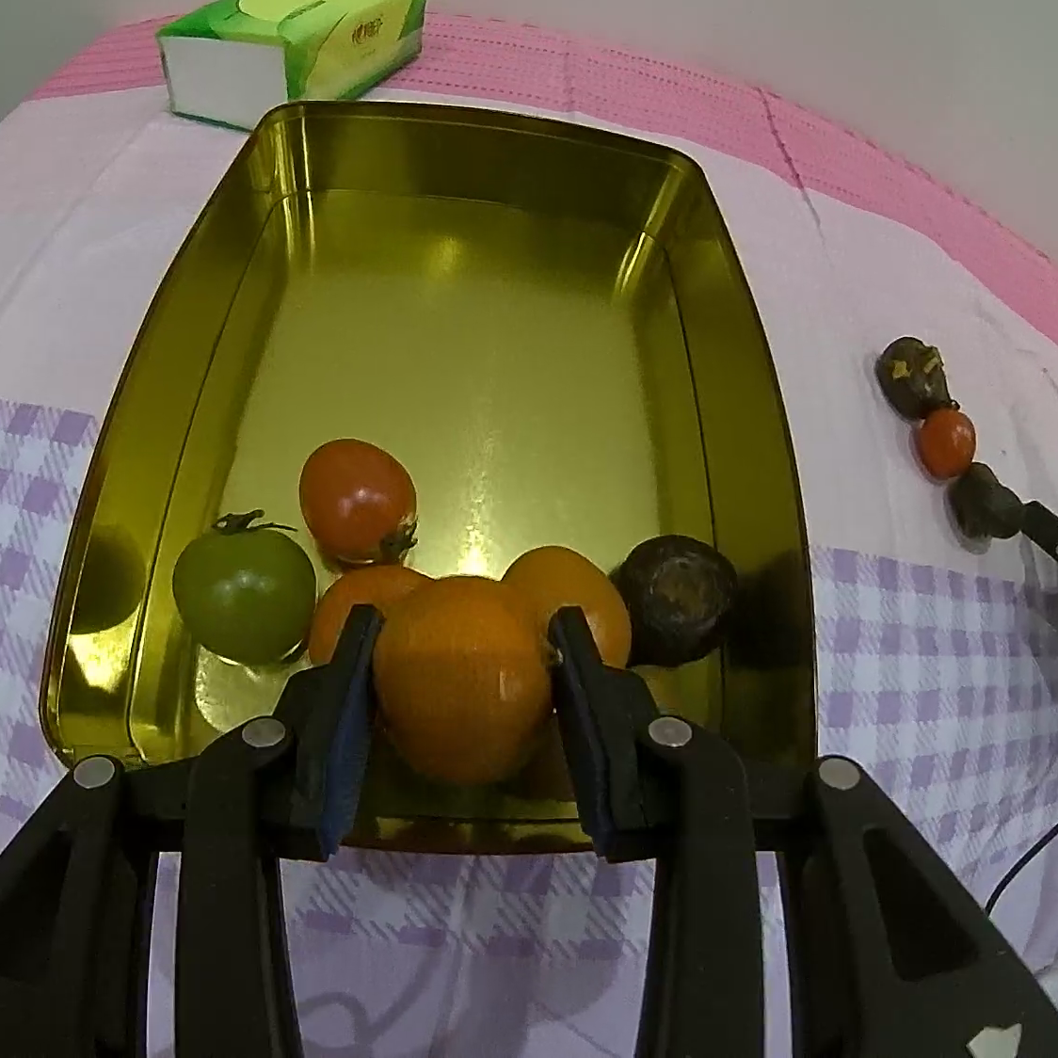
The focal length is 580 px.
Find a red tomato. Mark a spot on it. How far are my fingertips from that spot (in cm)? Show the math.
Where the fingertips would meet: pixel (466, 625), depth ≈ 13.1 cm
Red tomato: pixel (359, 511), depth ≈ 14.4 cm
Ahead = object depth − fingertip depth = 14.4 − 13.1 = 1.3 cm
Right of the fingertips ≈ -2.7 cm
Down from the fingertips ≈ -2.5 cm
Distance = √(ahead² + right² + down²) = √(1.3² + (-2.7)² + (-2.5)²) = 3.9 cm
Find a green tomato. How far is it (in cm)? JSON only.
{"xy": [244, 584], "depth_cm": 12.7}
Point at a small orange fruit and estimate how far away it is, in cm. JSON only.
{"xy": [458, 660], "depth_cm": 9.5}
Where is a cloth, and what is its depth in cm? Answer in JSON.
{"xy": [45, 201], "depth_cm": 22.4}
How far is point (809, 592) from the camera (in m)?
0.121
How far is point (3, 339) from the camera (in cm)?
18.4
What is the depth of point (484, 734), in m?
0.092
